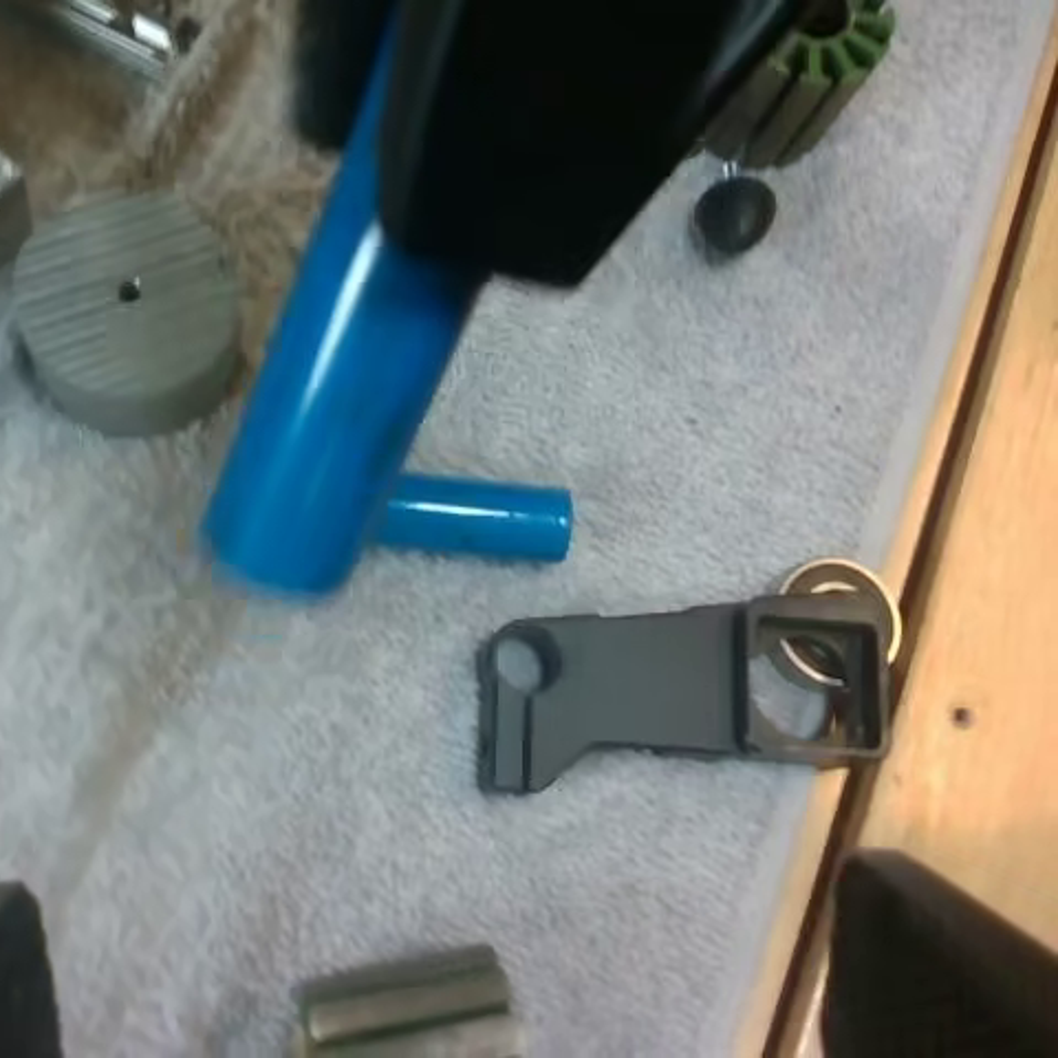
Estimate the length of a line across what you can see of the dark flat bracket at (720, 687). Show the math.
Real size ≈ 9.2 cm
Endpoints: (481, 708), (888, 674)
Apparent size = √((888 − 481)² + (708 − 674)²) = 408 px
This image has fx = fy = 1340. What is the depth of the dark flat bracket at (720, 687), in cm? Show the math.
Distance = focal length × real size / apparent size = 1340 × 9.2 / 408 = 30.2 cm
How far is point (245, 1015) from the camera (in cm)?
28.9
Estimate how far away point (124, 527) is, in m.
0.312
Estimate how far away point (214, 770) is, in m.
0.301
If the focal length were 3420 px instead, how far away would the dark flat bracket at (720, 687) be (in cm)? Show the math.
Distance = focal length × real size / apparent size = 3420 × 9.2 / 408 = 77.1 cm
